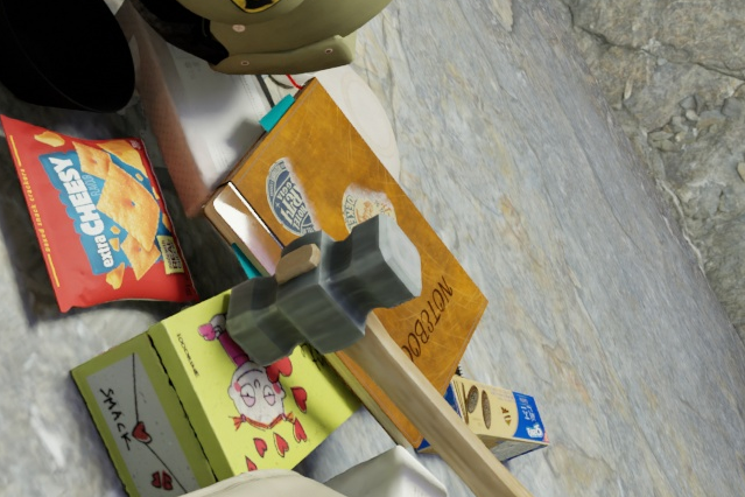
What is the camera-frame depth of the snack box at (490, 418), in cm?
104.8
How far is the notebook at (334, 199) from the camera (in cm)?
77.5
